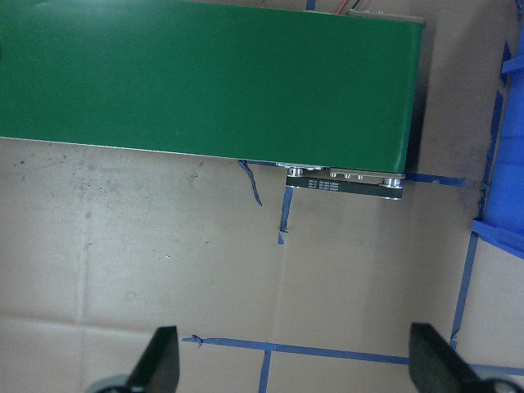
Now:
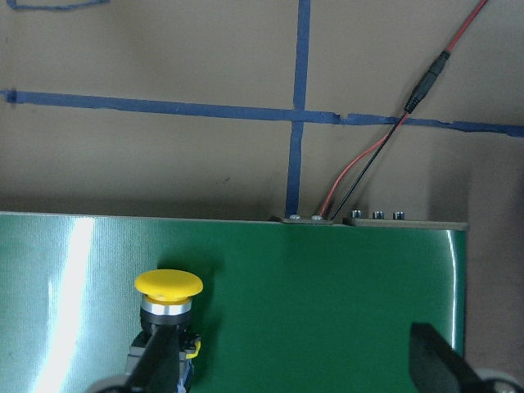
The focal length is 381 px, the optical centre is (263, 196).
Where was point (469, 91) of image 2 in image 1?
out of view
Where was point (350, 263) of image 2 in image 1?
[344, 43]
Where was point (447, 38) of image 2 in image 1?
out of view
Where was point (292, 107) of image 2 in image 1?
out of view
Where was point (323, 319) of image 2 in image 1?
[324, 80]
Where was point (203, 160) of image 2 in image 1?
out of view
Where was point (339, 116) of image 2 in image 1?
out of view
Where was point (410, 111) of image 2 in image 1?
out of view
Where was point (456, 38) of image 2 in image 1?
out of view
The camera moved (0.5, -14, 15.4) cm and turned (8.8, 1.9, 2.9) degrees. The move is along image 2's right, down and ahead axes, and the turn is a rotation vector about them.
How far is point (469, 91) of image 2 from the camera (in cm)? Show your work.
Match in image 1: out of view, so can't triangulate
Depth by eye ≈ 32.4 cm
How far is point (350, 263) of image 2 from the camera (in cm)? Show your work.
Match in image 1: (344, 43)
Lens distortion: small
With the camera's turn undone = (344, 43) rotated by (-8.8, -1.9, -2.9) degrees = (321, 105)
Shift in y = 105 - 263 = -158 px
Pixels from centre = 105 - 196 = -91 px
Depth = (focal length * move down - pixels from centre * move ahead) / shift = (381 * (-14) - (-91) * 15.4) / (-158) = (-5334 - (-1401.4)) / (-158) = -3932.6 / (-158) = 24.9 cm
